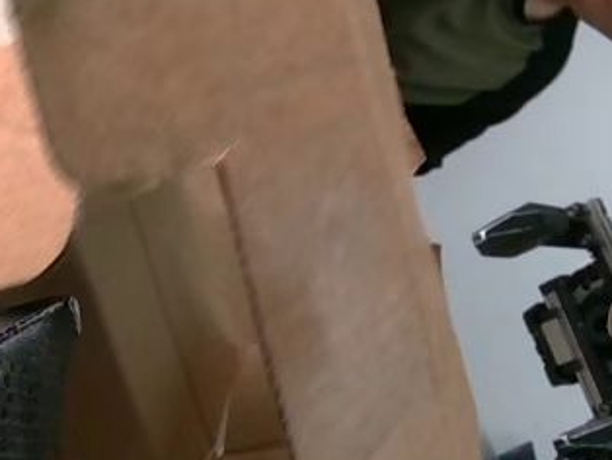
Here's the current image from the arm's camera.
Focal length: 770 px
The range from the camera to point x=197, y=43 is 0.088 metres.
Relative to the camera, point x=287, y=295 sits at a depth of 0.093 metres.
The distance from point x=197, y=43 to point x=287, y=295 is 0.031 metres.
In this image, the depth of point x=306, y=80 is roughly 0.099 metres.
The camera's distance to point x=180, y=22 comes out to 0.086 metres.
